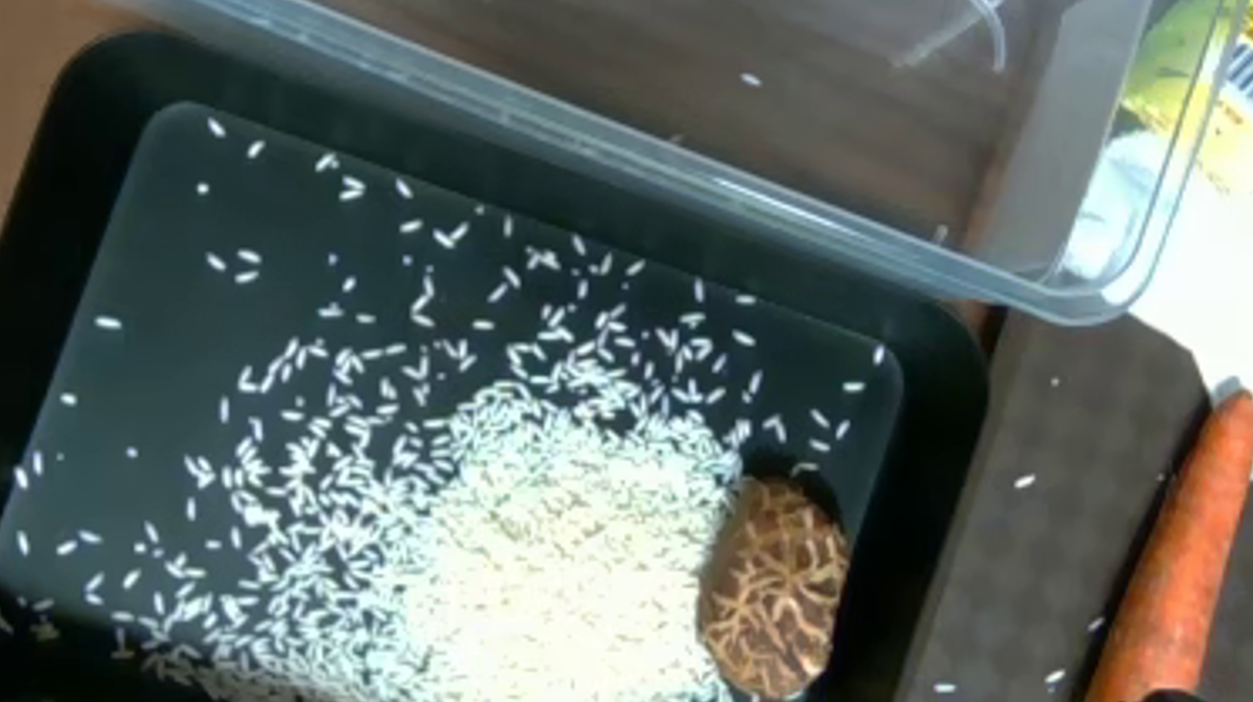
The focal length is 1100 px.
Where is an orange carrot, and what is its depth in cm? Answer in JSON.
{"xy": [1170, 602], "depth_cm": 33.3}
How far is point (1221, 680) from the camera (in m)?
0.352
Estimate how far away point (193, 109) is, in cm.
32.6
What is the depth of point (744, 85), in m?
0.343
